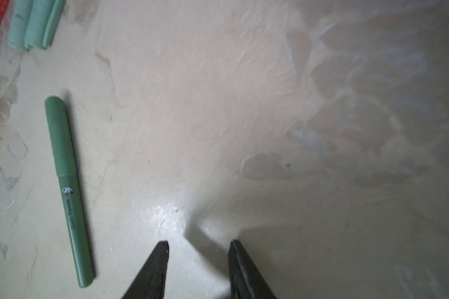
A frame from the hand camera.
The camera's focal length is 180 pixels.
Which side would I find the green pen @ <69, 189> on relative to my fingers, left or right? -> left
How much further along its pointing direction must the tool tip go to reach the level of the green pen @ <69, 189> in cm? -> 4.7 cm
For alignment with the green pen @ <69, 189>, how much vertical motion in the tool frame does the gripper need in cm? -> 0.5 cm up
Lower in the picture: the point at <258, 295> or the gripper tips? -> the point at <258, 295>
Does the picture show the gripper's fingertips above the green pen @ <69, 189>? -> no
